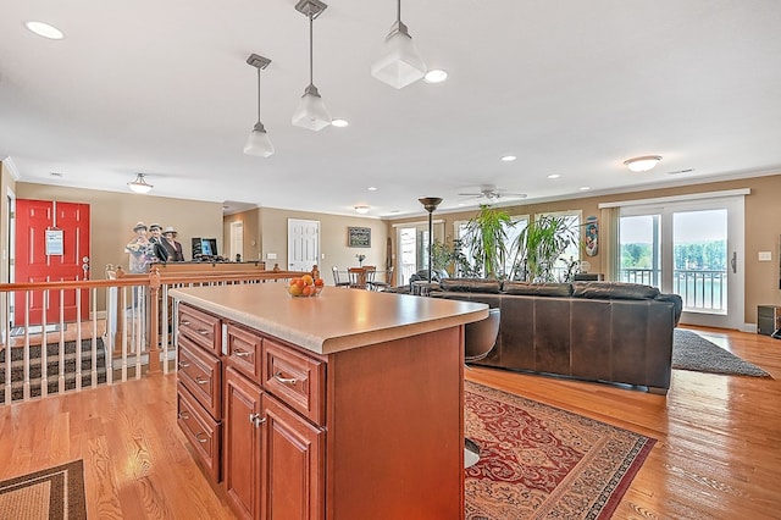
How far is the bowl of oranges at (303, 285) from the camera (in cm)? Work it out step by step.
Edge pixels: (288, 286), (323, 285)
Actual size: about 18.7 cm
Size in the image = sqrt((323 - 288)^2 + (286 - 285)^2) = 35 px
Focal length: about 370 px
Depth = focal length * actual size / size in the image = 370 * 18.7 / 35 = 197.7 cm
